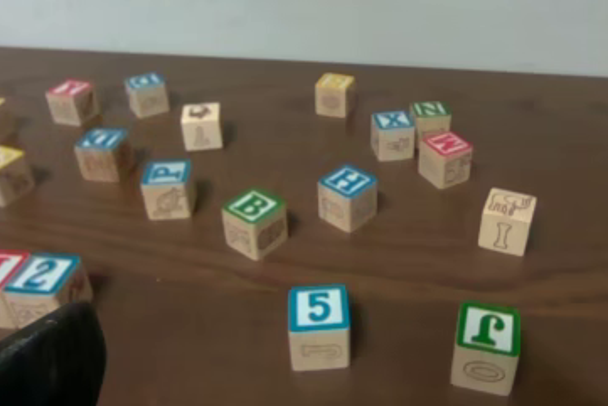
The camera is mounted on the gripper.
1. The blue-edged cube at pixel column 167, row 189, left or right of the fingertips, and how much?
Left by 13.6 centimeters.
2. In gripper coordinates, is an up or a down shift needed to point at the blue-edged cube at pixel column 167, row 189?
Down.
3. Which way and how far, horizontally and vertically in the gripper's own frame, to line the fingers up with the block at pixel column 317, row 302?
Left by 2.6 centimeters, down by 11.7 centimeters.
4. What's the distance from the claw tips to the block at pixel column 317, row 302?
19.1 centimeters.
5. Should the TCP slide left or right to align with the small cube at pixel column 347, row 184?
Left.
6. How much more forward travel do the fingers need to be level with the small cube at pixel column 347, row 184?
25.1 centimeters.
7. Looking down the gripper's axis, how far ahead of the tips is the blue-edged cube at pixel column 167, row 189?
24.9 centimeters.
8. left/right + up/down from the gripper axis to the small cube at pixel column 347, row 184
Left by 1.4 centimeters, down by 10.5 centimeters.
